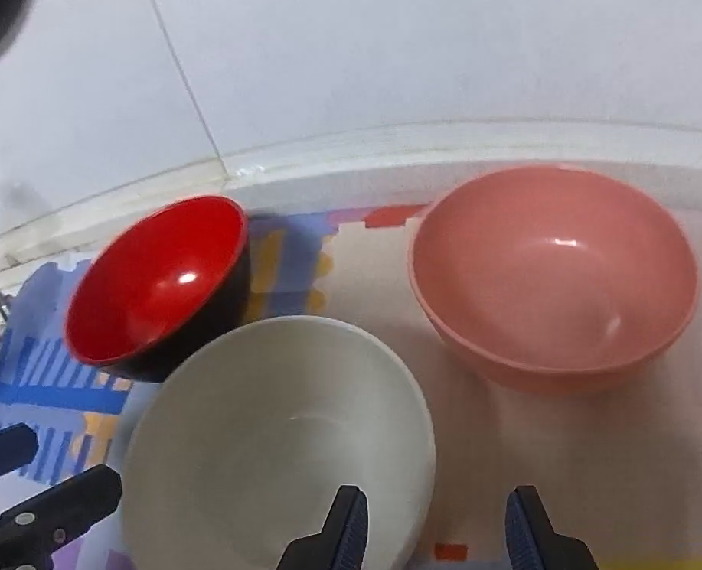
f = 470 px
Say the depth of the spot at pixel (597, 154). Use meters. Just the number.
0.239
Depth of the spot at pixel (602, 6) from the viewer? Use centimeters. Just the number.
18.5
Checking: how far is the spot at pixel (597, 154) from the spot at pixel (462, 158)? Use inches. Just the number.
3.1
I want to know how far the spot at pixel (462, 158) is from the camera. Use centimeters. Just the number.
26.4
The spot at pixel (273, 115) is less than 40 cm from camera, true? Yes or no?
yes
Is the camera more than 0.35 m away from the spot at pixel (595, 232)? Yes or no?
no
